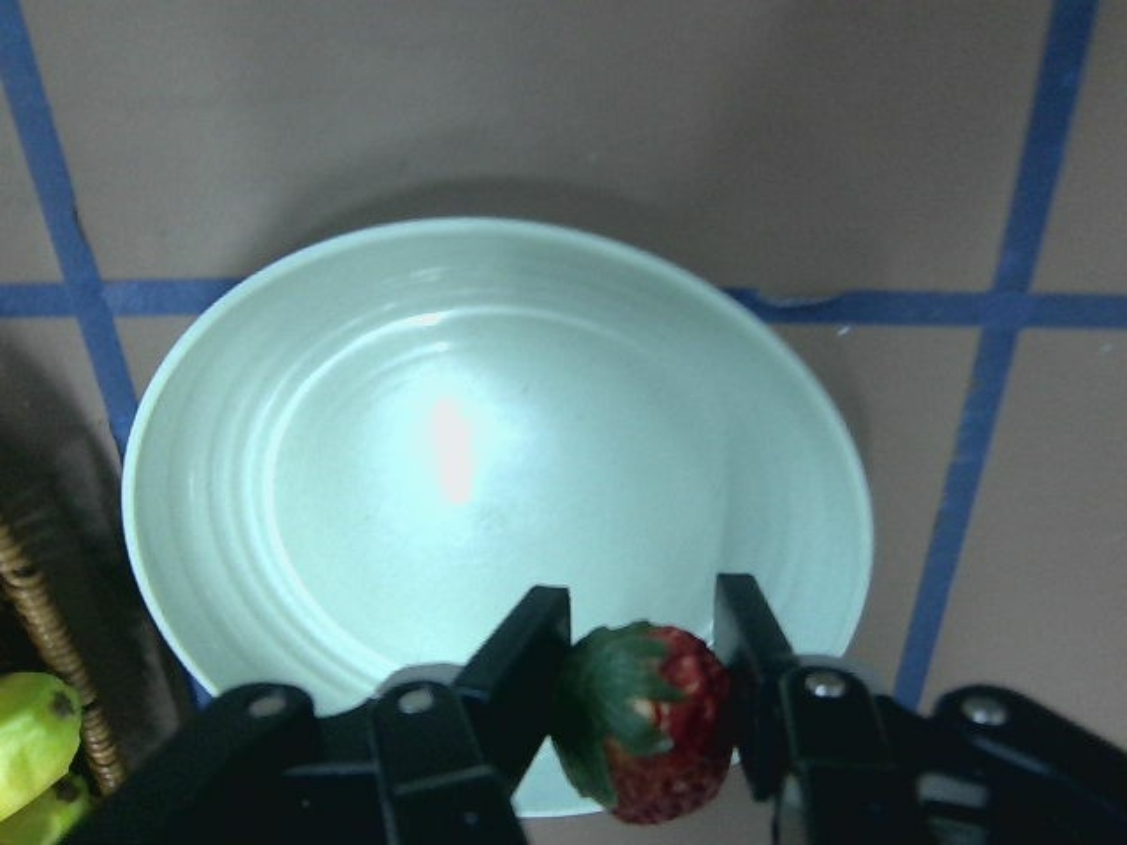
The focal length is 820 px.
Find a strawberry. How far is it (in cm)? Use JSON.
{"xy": [643, 729], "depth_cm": 12.3}
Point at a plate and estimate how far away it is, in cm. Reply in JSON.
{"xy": [432, 418], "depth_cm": 22.1}
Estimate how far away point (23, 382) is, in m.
0.226
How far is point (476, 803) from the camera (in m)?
0.082
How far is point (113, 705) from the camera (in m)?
0.283
